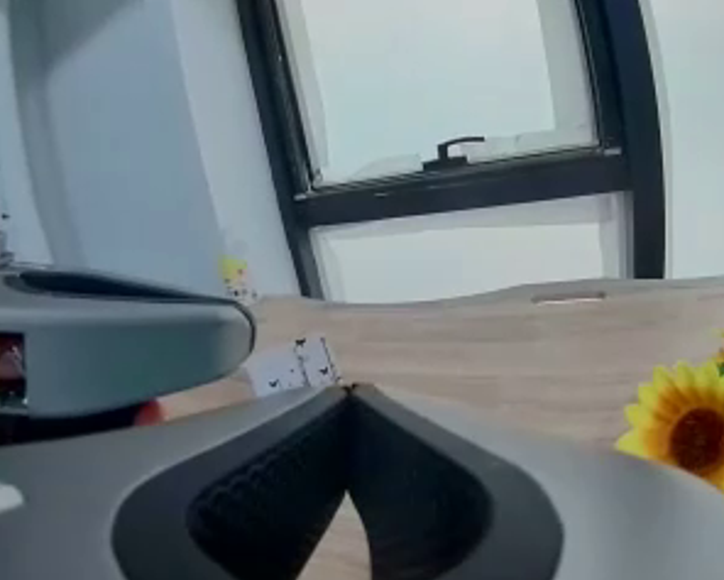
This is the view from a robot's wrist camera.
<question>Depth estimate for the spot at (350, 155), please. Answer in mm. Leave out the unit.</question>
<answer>976</answer>
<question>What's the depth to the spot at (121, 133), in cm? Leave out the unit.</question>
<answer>79.8</answer>
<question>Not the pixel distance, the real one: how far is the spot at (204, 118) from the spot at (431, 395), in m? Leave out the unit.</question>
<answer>0.722</answer>
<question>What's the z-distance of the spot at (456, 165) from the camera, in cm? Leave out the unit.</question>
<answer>87.9</answer>
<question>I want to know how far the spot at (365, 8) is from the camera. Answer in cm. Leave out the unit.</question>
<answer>76.6</answer>
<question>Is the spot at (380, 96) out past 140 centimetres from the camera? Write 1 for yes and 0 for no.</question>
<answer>0</answer>
